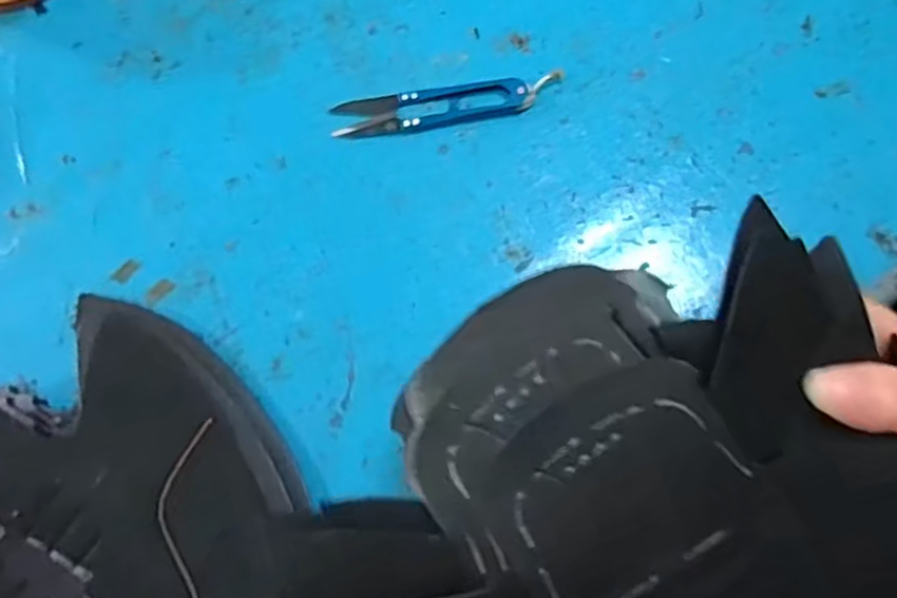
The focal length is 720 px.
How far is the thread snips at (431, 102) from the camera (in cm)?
38.9
